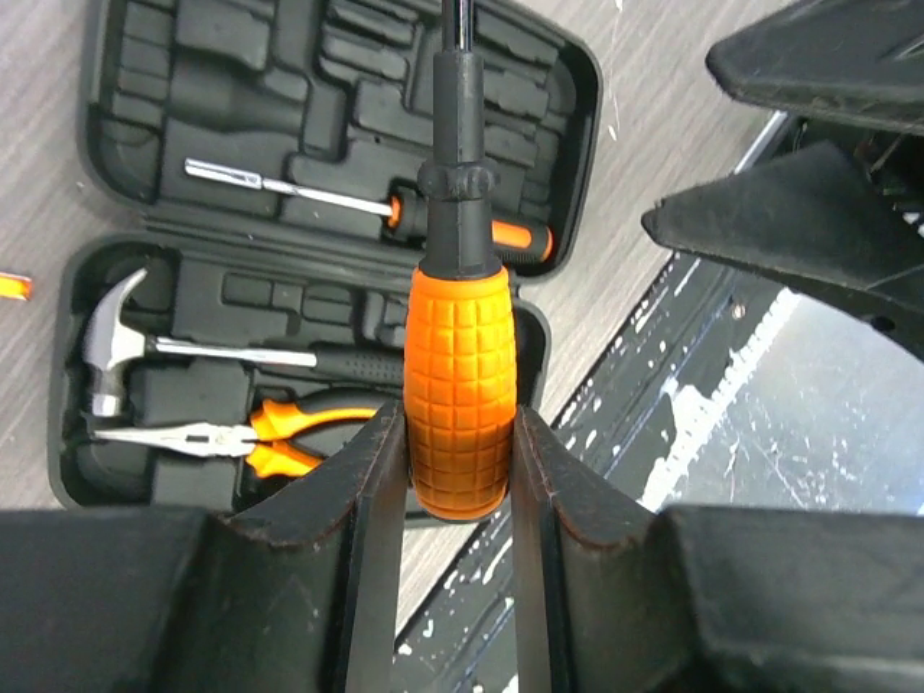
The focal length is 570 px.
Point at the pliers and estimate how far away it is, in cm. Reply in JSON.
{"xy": [262, 441], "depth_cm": 30.2}
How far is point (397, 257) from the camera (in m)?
0.300
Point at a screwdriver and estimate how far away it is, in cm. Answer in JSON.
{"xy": [524, 244], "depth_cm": 32.3}
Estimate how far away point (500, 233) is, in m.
0.313
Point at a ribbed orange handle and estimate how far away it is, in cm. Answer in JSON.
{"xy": [459, 350], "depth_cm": 11.8}
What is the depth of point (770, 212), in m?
0.179
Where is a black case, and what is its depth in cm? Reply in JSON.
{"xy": [309, 93], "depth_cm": 28.4}
